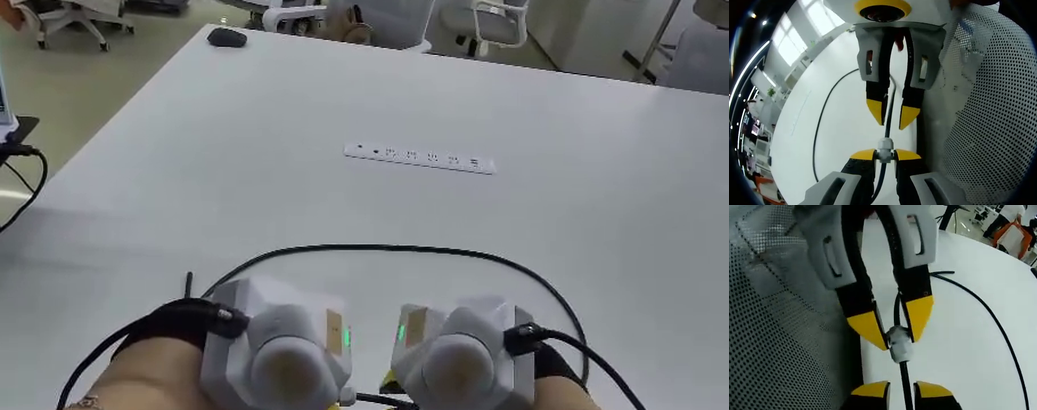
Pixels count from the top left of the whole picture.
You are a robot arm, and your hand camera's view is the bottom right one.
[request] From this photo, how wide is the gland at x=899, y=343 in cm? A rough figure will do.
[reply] 2 centimeters
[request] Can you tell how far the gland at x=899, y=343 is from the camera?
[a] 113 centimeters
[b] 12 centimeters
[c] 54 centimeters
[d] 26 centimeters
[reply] [b]
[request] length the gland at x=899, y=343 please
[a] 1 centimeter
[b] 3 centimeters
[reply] [b]
